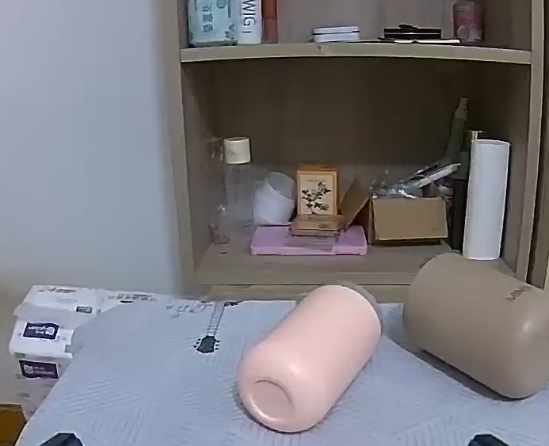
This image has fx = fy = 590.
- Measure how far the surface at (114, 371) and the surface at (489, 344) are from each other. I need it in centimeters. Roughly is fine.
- Approximately 27 cm
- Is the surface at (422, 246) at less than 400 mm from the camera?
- No
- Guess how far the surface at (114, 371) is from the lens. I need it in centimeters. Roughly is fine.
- Approximately 42 cm
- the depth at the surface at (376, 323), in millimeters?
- Approximately 402 mm
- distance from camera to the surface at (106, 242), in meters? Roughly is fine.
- Approximately 1.22 m
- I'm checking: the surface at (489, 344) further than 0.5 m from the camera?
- No
